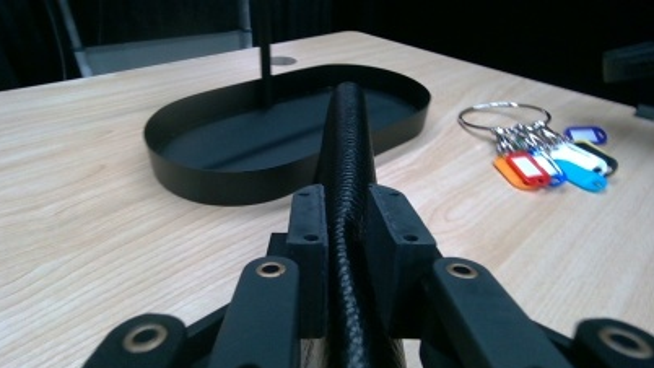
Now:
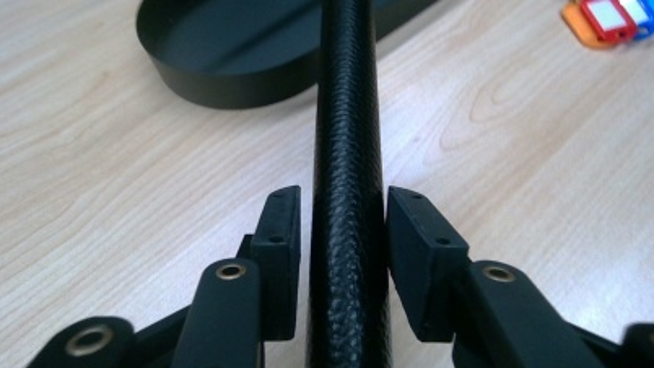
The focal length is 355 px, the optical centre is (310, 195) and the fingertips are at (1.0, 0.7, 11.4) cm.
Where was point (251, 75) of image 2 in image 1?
[242, 174]
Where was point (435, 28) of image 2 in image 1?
[395, 163]
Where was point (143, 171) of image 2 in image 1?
[115, 248]
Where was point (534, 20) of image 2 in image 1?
[474, 166]
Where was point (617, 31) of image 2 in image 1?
[537, 178]
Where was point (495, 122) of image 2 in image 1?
[449, 235]
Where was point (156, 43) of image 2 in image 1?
[156, 147]
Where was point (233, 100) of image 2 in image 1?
[219, 194]
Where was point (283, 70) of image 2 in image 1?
[269, 174]
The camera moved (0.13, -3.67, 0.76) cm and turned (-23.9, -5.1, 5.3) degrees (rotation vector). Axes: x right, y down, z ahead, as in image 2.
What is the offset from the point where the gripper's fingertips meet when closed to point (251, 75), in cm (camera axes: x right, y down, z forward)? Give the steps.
Match in image 1: (242, 174)
Lens distortion: small
Without the rotation = (242, 174) rotated by (23.9, 5.1, -5.3) degrees = (259, 20)
Disparity in y = 20 - 75 = -55 px
Pixels from centre = 20 - 195 = -175 px
Depth = (focal length * move down - pixels from centre * move ahead) / disparity = (355 * (-3.67) - (-175) * 0.76) / (-55) = (-1302.85 - (-133)) / (-55) = -1169.85 / (-55) = 21.3 cm
Right of the camera = (x - centre x) * depth / focal length = (251 - 310) * 21.3 / 355 = -3.5 cm
Down from the camera = (y - centre y) * depth / focal length = (75 - 195) * 21.3 / 355 = -7.2 cm
Offset = (right, down, depth) - fingertips = (-3.5, -7.2, 21.3) - (1.0, 0.7, 11.4) = (-4.5, -7.9, 9.9) cm
Between the fingers? no
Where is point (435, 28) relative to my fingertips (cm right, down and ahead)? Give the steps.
Match in image 1: (395, 163)
Lens distortion: small
Without the rotation = (395, 163) rotated by (23.9, 5.1, -5.3) degrees = (433, -17)
Disparity in y = -17 - 28 = -45 px
Pixels from centre = -17 - 195 = -212 px
Depth = (focal length * move down - pixels from centre * move ahead) / disparity = (355 * (-3.67) - (-212) * 0.76) / (-45) = (-1302.85 - (-161.12)) / (-45) = -1141.73 / (-45) = 25.4 cm
Right of the camera = (x - centre x) * depth / focal length = (435 - 310) * 25.4 / 355 = 8.9 cm
Down from the camera = (y - centre y) * depth / focal length = (28 - 195) * 25.4 / 355 = -11.9 cm
Offset = (right, down, depth) - fingertips = (8.9, -11.9, 25.4) - (1.0, 0.7, 11.4) = (7.9, -12.6, 14.0) cm
Between the fingers? no
